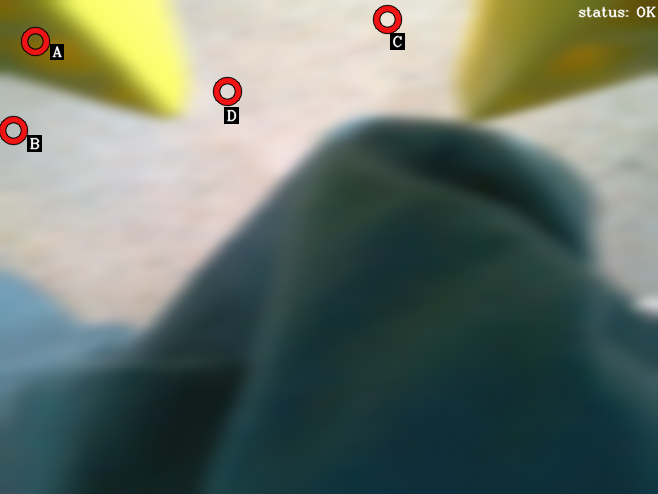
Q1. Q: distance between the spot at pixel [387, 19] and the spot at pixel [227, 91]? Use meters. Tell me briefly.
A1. Around 0.083 m, point to point.

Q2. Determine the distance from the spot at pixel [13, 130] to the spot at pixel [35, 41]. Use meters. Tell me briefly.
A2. It comes to 0.206 m.

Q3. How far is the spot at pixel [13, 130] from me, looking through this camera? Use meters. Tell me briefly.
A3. Maybe 0.219 m.

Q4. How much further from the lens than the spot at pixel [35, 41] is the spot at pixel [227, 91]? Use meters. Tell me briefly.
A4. 0.130 m more distance.

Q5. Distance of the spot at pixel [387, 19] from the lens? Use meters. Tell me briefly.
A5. It's roughly 0.188 m from the lens.

